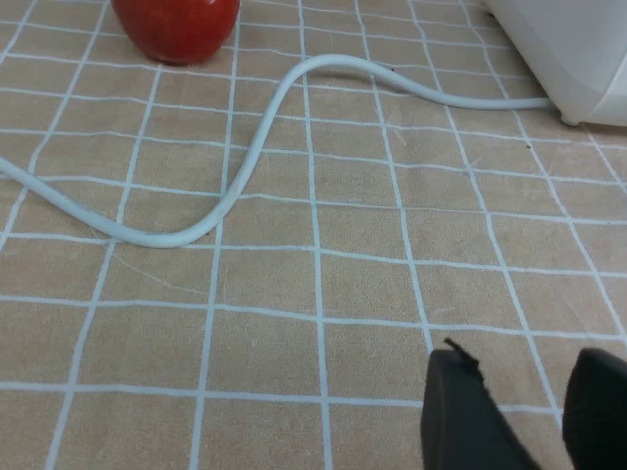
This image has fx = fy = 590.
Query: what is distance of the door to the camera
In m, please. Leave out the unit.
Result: Door not visible
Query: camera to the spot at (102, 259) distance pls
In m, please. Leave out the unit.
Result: 0.265
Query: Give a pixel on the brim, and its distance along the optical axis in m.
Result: Brim not visible
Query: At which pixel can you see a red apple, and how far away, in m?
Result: (175, 26), 0.360 m
